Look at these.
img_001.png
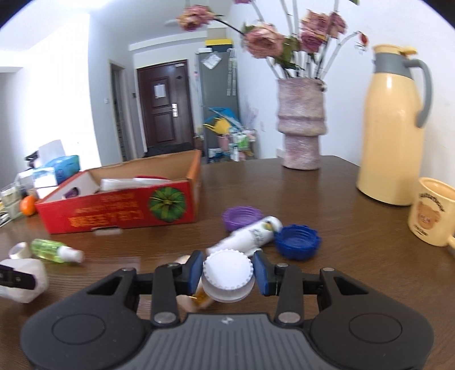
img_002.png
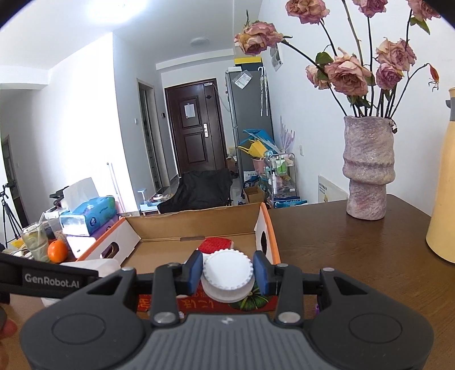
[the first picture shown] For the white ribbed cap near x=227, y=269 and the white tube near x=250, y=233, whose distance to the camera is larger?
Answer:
the white tube
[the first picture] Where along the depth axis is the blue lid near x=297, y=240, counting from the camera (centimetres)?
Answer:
24.0 cm
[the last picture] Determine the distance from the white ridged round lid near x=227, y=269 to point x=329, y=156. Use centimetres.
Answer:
127.4 cm
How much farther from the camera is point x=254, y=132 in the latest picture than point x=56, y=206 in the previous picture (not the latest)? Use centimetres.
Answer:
220.7 cm
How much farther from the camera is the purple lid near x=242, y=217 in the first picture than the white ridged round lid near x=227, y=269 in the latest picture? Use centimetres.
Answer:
17.5 cm
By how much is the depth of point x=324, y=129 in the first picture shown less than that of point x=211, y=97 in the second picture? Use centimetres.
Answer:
368.9 cm
